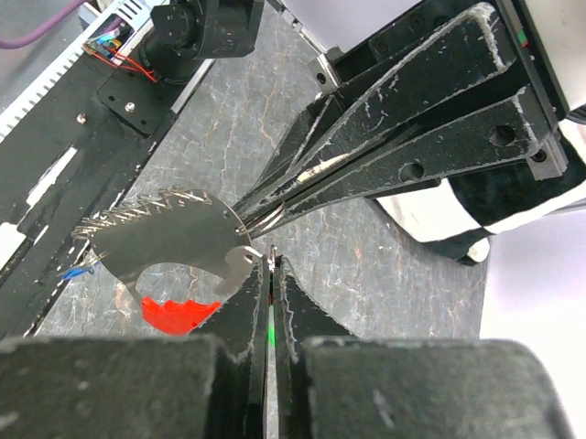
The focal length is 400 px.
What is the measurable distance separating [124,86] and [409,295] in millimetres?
537

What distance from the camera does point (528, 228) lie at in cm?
88.3

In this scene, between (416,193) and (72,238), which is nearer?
(72,238)

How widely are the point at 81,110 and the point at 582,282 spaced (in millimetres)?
856

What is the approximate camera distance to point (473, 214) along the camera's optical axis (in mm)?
592

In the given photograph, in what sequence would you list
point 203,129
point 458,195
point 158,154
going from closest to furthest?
1. point 158,154
2. point 203,129
3. point 458,195

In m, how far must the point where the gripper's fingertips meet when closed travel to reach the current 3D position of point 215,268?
0.038

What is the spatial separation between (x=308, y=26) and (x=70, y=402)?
76.6 cm

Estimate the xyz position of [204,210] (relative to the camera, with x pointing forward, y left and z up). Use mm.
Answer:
(162, 37, 4)

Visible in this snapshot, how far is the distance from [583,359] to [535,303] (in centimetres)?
12.9

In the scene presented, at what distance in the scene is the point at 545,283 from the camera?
2.589 feet

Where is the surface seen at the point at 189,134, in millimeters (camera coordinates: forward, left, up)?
(476, 125, 103)

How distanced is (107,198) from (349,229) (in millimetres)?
356

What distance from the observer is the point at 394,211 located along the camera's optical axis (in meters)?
0.655

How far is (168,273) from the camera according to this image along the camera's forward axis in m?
0.425

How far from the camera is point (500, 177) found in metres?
0.540

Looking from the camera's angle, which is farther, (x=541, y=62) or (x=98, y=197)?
(x=98, y=197)

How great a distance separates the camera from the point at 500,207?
572mm

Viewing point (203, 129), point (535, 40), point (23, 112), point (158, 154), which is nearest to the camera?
point (535, 40)

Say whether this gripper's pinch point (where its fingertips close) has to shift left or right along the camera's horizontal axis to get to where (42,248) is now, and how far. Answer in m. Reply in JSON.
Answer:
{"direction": "left", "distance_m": 0.223}

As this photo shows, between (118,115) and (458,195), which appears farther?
(458,195)

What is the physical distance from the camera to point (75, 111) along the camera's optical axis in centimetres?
39.2

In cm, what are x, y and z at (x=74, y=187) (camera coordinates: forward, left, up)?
(38.0, 21.6, 3.2)

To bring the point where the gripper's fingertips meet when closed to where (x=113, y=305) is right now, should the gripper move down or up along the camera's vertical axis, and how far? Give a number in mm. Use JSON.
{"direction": "down", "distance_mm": 68}

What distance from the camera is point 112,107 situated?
41.2 centimetres

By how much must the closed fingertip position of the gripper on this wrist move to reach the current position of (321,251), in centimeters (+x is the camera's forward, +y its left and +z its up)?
(42.4, -4.9, -2.9)

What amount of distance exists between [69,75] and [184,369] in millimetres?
457
